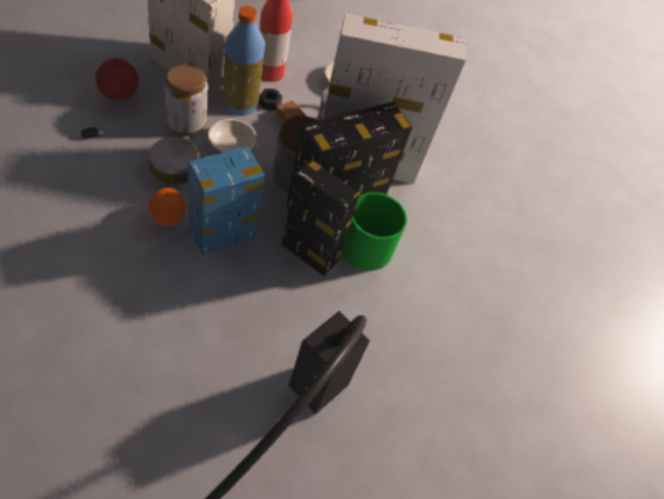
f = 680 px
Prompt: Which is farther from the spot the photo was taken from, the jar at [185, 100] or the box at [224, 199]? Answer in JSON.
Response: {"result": "jar"}

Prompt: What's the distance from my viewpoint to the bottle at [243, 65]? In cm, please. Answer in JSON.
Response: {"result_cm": 115.2}

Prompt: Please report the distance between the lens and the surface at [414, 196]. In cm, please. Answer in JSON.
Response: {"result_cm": 121.3}

